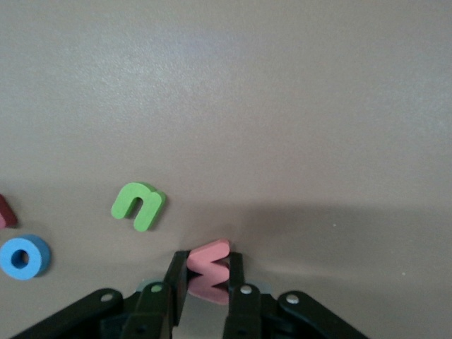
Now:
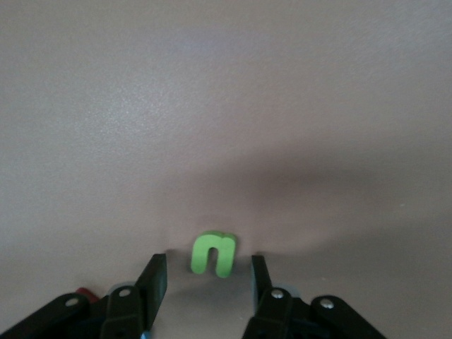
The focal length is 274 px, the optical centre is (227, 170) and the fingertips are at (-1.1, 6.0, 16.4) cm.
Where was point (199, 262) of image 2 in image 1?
[120, 207]
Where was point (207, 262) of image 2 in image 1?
[128, 210]
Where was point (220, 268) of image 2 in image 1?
[139, 220]
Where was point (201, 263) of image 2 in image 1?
[122, 208]
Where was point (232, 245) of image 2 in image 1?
[159, 202]
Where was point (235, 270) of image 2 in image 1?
[154, 229]
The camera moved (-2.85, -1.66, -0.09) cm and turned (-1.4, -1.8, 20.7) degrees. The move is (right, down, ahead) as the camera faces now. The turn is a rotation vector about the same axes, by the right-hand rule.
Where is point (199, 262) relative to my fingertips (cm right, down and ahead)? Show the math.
Same point in image 1: (120, 207)
Lens distortion: small
Without the rotation = (120, 207) rotated by (1.4, 1.8, -20.7) degrees = (148, 233)
Parallax in x = 148 - 199 = -51 px
Pixels from centre = 148 - 227 = -79 px
Depth = (focal length * move right - pixels from centre * move ahead) / parallax = (274 * (-2.85) - (-79) * (-0.09)) / (-51) = (-780.9 - 7.11) / (-51) = -788.01 / (-51) = 15.5 cm
Right of the camera = (x - centre x) * depth / focal length = (199 - 227) * 15.5 / 274 = -1.6 cm
Down from the camera = (y - centre y) * depth / focal length = (262 - 170) * 15.5 / 274 = 5.2 cm
From the fingertips = (right, down, depth) - fingertips = (-1.6, 5.2, 15.5) - (-1.1, 6.0, 16.4) = (-0.5, -0.8, -0.9) cm
Would the fingertips close on that exact spot? yes
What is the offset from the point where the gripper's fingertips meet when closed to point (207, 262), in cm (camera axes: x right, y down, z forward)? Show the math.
Same point in image 1: (128, 210)
Lens distortion: small
Without the rotation = (128, 210) rotated by (1.4, 1.8, -20.7) degrees = (157, 233)
Parallax in x = 157 - 207 = -50 px
Pixels from centre = 157 - 227 = -70 px
Depth = (focal length * move right - pixels from centre * move ahead) / parallax = (274 * (-2.85) - (-70) * (-0.09)) / (-50) = (-780.9 - 6.3) / (-50) = -787.2 / (-50) = 15.7 cm
Right of the camera = (x - centre x) * depth / focal length = (207 - 227) * 15.7 / 274 = -1.1 cm
Down from the camera = (y - centre y) * depth / focal length = (262 - 170) * 15.7 / 274 = 5.3 cm
From the fingertips = (right, down, depth) - fingertips = (-1.1, 5.3, 15.7) - (-1.1, 6.0, 16.4) = (0.0, -0.7, -0.7) cm
Would the fingertips close on that exact spot? yes
